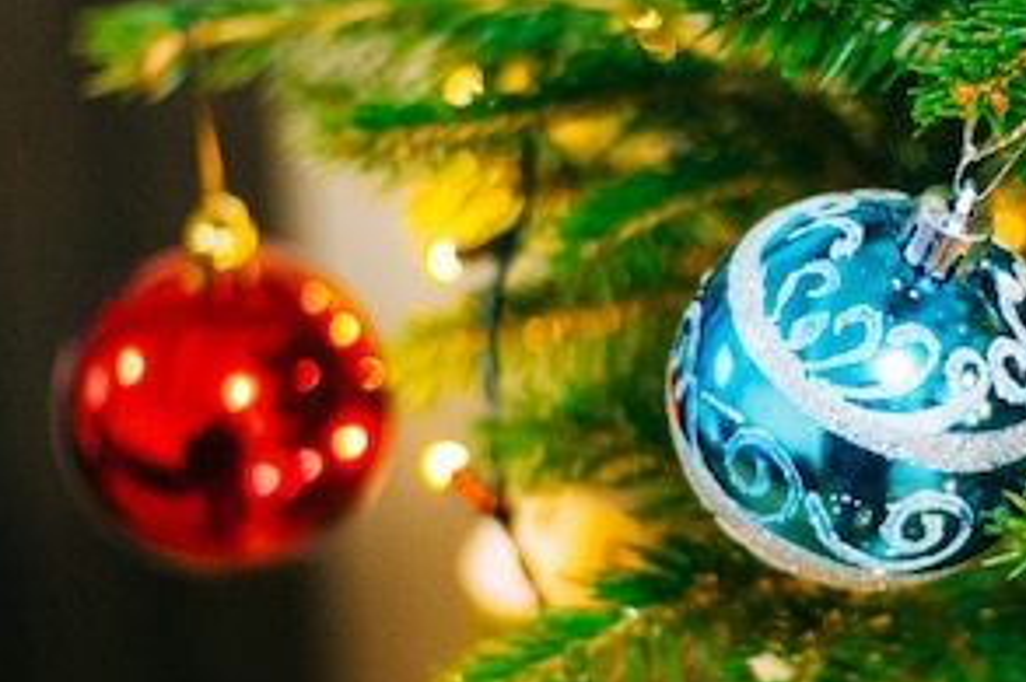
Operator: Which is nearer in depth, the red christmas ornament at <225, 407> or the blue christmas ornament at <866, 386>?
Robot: the blue christmas ornament
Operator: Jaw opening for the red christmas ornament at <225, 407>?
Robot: 6.5 centimeters
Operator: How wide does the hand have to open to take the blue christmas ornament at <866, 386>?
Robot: 6.1 centimeters
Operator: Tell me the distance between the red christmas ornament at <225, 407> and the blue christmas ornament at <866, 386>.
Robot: 20.4 centimeters
